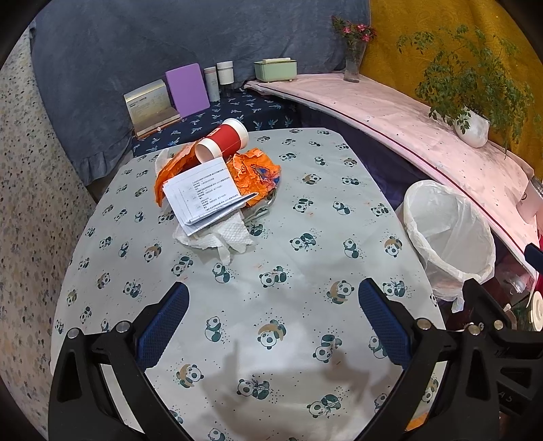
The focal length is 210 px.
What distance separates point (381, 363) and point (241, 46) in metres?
1.253

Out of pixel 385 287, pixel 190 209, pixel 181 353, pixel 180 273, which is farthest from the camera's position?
pixel 190 209

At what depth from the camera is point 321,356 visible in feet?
0.648

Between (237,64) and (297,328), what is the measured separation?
1.158m

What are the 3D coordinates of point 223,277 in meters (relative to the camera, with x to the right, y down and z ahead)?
(-0.067, 0.079, 0.273)

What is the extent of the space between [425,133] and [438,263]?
0.503 metres

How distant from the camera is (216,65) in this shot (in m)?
0.815

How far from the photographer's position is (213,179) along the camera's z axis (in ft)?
1.056

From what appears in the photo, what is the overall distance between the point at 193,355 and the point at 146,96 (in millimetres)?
1013

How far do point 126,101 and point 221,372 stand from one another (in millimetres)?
1040

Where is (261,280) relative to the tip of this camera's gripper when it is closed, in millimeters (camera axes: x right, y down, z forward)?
(-14, 44, 137)

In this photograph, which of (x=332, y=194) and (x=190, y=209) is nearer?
(x=190, y=209)

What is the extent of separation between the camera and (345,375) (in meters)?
0.178

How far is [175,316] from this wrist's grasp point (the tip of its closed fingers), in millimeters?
65

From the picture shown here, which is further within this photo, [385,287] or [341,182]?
[341,182]

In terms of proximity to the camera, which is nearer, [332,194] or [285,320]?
[285,320]

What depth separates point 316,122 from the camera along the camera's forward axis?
85.2 cm

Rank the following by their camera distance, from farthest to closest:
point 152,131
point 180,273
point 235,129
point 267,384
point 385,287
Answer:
point 152,131 → point 235,129 → point 180,273 → point 385,287 → point 267,384

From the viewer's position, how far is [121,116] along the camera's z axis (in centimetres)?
69.1

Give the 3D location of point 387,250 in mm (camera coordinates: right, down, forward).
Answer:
(175, 46, 281)

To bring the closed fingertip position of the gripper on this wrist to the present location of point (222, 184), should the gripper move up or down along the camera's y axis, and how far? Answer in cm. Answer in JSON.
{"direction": "up", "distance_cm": 9.3}

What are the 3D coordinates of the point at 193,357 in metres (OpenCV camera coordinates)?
(-0.095, 0.165, 0.199)

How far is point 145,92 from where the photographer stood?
0.695m

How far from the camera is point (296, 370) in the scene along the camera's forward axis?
18.9 centimetres

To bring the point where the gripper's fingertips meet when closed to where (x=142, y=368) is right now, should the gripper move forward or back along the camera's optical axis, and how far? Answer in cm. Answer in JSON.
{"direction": "back", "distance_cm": 7.7}

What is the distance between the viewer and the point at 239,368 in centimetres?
19.2

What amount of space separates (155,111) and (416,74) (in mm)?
1345
